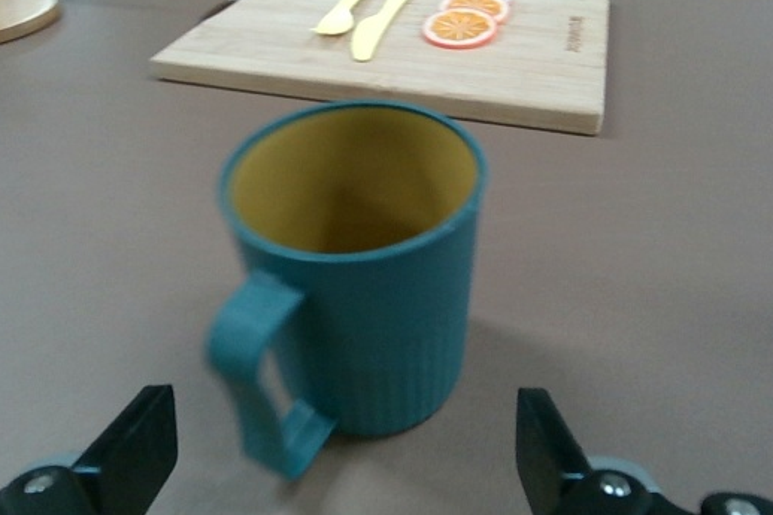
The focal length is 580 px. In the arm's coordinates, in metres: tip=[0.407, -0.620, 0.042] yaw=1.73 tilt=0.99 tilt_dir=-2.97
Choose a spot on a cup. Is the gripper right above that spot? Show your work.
Cup: pixel (354, 270)
Spot straight below the gripper: (357, 500)
Offset right in the picture ≈ 0.005 m
Offset up in the picture ≈ 0.018 m
Picture right, in the arm's axes = (cos(yaw), sin(yaw)) = (cos(1.73), sin(1.73)) = (-0.159, 0.987)
Picture up, in the arm's axes = (-sin(yaw), cos(yaw)) = (-0.987, -0.159)
Move = offset right * picture right + offset up * picture up = 0.005 * (-0.159, 0.987) + 0.018 * (-0.987, -0.159) = (-0.019, 0.002) m
Target = tip + move = (0.407, -0.620) + (-0.019, 0.002) = (0.388, -0.618) m
Distance to move = sqrt((-0.019)^2 + 0.002^2) = 0.019 m
Lined up (within 0.02 m)? 0.019 < 0.02, so yes
